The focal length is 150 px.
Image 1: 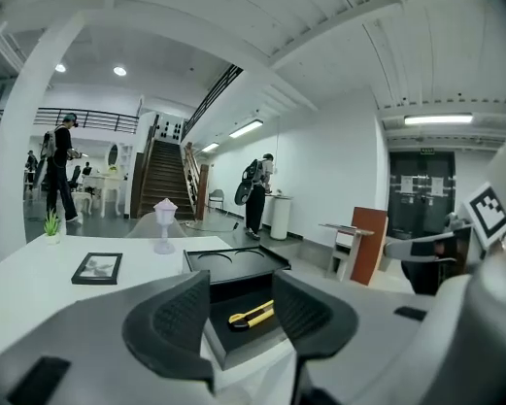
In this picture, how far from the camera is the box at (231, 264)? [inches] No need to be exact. The box at (231, 264) sits about 13 inches away.
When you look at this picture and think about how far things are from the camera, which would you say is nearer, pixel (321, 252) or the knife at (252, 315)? The knife at (252, 315), by the look of it.
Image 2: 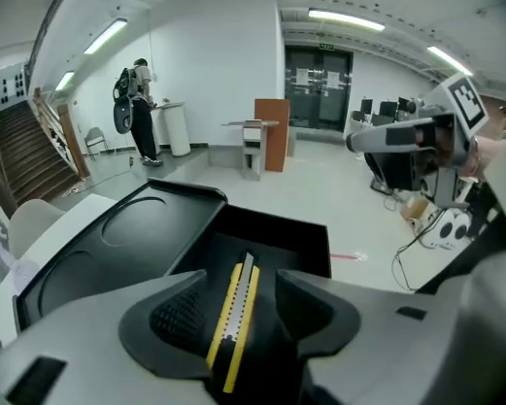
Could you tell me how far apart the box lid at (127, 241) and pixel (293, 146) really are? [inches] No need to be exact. Straight line: 119 inches.
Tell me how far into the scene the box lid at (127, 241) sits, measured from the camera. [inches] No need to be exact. Around 5 inches.
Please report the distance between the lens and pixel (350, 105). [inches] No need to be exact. Approximately 126 inches.
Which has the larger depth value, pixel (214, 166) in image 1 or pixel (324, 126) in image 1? pixel (214, 166) in image 1
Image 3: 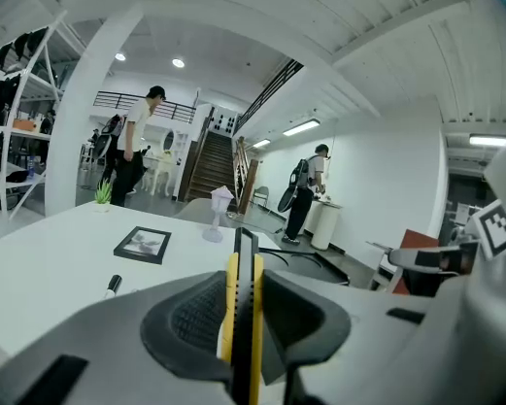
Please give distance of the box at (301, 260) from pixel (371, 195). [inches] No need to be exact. Somewhere around 96 inches.
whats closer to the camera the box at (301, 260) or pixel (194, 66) I'd say the box at (301, 260).
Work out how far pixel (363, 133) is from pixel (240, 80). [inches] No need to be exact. Estimated: 245 inches.
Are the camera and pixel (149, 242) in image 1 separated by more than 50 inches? no
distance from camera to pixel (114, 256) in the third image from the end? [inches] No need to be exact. It's 13 inches away.
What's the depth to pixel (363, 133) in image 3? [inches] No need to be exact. I'd say 87 inches.
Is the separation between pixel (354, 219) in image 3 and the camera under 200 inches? yes
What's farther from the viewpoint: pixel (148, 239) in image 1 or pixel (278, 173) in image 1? Looks like pixel (278, 173) in image 1.
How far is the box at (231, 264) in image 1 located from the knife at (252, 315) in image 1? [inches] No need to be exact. approx 5 inches
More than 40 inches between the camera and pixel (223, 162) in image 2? yes
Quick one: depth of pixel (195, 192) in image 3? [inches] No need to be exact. Pixel (195, 192) in image 3 sits about 136 inches away.
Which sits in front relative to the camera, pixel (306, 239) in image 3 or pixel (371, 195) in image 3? It's pixel (371, 195) in image 3.
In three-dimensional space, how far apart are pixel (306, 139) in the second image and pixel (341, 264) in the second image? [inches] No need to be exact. It's about 148 inches.
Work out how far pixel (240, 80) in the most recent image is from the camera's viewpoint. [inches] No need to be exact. Estimated at 224 inches.
